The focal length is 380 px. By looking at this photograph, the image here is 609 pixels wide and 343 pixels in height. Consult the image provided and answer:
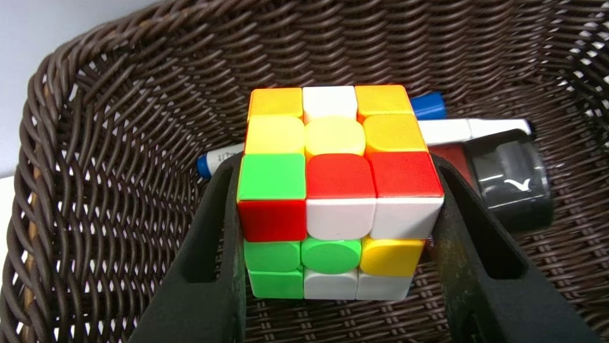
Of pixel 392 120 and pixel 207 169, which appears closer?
pixel 392 120

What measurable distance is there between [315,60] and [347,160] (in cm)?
9.3

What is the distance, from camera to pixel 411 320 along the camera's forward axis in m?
0.191

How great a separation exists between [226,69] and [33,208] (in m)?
0.100

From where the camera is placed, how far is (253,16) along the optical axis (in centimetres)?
16.3

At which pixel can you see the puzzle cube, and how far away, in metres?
(336, 189), 0.103 metres

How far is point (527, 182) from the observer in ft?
0.510

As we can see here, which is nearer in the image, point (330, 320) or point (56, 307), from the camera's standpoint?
point (56, 307)

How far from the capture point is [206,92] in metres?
0.194

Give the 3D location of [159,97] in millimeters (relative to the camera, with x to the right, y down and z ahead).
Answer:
(-72, -37, 187)

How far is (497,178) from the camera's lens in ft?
0.519

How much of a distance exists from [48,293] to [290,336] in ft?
0.378

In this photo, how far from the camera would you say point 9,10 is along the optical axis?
0.524ft

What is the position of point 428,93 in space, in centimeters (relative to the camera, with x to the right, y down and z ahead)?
(7.3, -4.6, 22.1)

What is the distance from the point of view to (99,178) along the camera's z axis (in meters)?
0.164

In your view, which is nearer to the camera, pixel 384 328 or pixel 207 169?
pixel 384 328

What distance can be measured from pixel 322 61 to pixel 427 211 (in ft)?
0.364

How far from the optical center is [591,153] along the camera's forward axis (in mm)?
203
